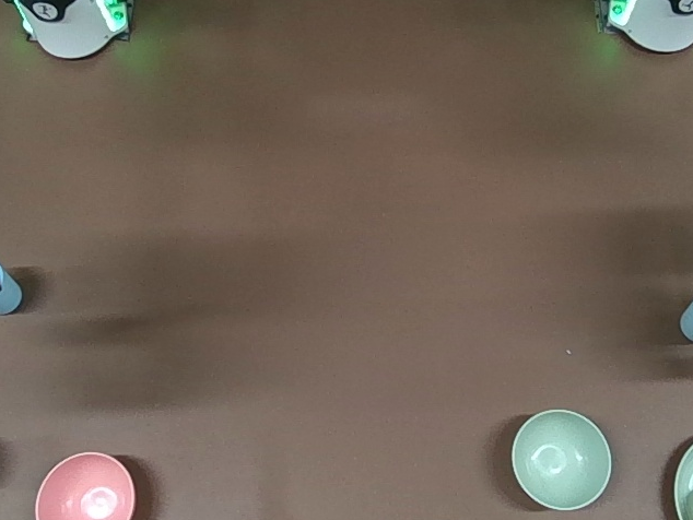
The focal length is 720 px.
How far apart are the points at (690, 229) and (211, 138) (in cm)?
79.7
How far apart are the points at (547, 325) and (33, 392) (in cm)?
77.8
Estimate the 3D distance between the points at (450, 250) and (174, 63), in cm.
59.5
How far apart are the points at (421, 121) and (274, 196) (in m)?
0.279
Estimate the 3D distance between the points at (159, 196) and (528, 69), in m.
0.666
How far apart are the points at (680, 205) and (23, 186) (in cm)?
107.3
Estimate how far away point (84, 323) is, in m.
1.120
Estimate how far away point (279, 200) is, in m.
1.176
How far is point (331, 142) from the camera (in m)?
1.211
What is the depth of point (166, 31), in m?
1.293
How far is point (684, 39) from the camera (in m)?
1.238
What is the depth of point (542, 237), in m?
1.140
